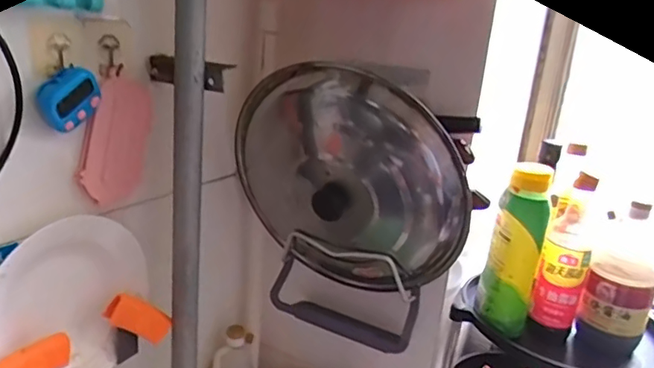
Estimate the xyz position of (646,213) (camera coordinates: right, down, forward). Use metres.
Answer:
(0.431, 0.040, 0.721)

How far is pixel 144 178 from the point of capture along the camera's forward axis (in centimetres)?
64.4

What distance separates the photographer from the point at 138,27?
0.608m

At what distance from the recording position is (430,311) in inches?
30.45

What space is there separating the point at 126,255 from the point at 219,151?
0.217 meters

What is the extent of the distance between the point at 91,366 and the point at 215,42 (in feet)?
1.491

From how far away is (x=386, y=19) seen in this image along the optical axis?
794 millimetres

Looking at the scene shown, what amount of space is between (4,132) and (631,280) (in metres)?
0.753

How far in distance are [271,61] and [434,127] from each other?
0.917 feet

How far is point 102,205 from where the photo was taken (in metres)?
0.608

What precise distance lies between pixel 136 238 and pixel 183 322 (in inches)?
4.70

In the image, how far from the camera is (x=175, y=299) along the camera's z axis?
65.5 cm

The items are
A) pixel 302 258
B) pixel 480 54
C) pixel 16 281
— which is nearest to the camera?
pixel 16 281

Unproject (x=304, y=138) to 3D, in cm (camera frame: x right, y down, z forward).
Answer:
(-3.1, -6.3, 73.9)

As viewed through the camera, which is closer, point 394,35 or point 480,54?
point 480,54

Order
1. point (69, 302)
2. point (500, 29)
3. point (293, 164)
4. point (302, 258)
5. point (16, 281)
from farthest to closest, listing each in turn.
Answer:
point (500, 29) > point (302, 258) > point (293, 164) > point (69, 302) > point (16, 281)

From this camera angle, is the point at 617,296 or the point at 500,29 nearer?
the point at 617,296

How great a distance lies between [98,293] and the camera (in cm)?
62.5

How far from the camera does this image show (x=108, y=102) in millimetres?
587

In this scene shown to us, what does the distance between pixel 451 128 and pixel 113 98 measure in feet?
1.327

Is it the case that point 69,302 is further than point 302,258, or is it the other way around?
point 302,258

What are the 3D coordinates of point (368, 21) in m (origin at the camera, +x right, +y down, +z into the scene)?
(0.063, -0.248, 0.818)

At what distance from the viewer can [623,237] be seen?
809mm
